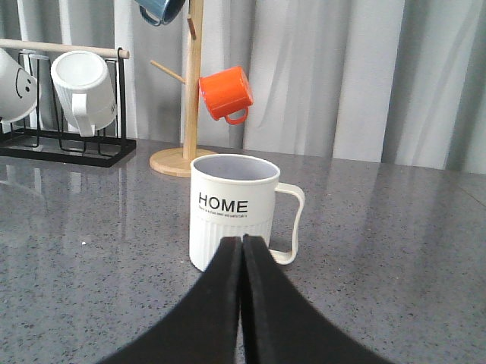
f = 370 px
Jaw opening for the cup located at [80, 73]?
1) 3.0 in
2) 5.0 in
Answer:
1) 3.0 in
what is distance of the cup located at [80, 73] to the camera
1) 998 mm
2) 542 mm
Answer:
2) 542 mm
